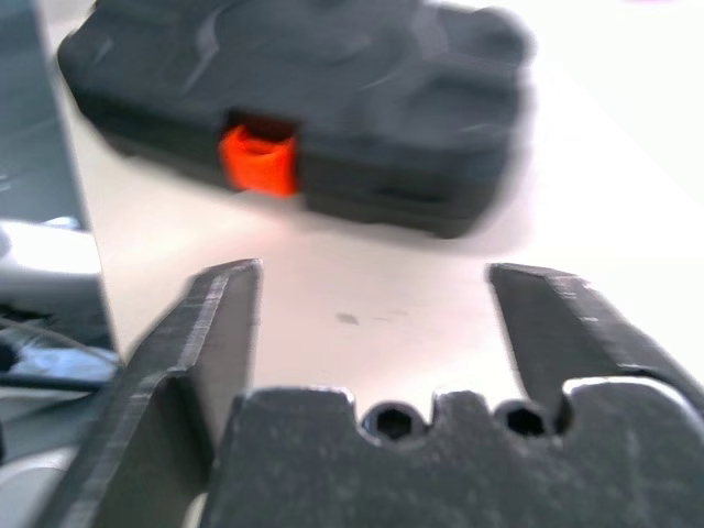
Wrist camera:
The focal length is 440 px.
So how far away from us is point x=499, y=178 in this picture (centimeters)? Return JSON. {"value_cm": 19.2}
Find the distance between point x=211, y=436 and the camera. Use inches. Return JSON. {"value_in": 2.6}
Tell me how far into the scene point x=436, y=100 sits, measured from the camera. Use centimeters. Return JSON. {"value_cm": 19.8}
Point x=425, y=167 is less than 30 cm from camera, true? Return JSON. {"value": true}
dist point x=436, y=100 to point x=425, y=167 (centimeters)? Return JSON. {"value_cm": 3.4}
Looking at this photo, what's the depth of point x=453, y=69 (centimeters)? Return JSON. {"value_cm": 20.7}
